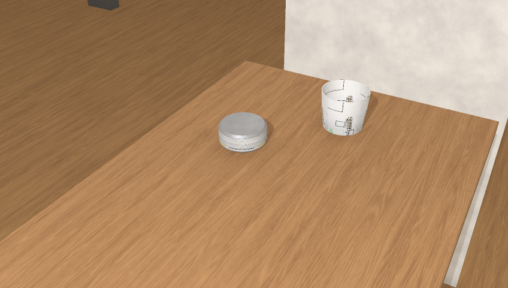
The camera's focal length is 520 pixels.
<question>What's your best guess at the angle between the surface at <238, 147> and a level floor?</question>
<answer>Around 90°</answer>
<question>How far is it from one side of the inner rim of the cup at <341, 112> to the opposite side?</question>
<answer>Around 0.083m</answer>
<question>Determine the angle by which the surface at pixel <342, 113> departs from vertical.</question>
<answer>Around 5°</answer>
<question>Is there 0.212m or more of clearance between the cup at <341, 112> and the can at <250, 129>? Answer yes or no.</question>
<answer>No</answer>
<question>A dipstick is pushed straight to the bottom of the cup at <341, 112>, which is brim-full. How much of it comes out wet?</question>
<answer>Around 0.068m</answer>
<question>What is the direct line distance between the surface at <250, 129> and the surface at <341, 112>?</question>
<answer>Around 0.162m</answer>
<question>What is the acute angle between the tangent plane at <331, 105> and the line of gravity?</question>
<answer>Around 4°</answer>
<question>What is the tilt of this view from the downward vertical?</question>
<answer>Around 56°</answer>
